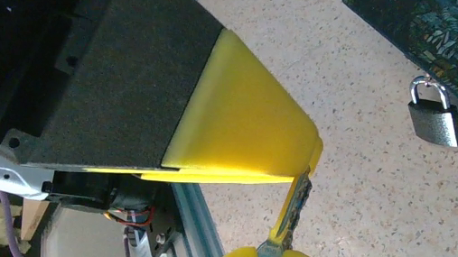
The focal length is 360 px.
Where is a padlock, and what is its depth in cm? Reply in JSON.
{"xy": [435, 123], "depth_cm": 22.6}
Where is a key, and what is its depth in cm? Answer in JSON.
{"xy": [288, 210], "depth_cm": 9.5}
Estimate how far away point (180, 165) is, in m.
0.079
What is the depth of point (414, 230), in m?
0.243
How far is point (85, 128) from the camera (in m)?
0.082
